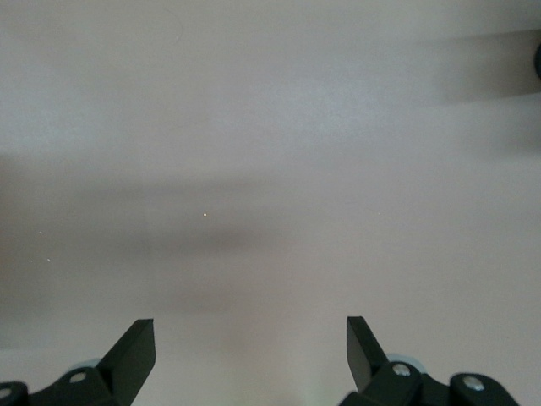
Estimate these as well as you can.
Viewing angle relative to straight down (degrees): 12°
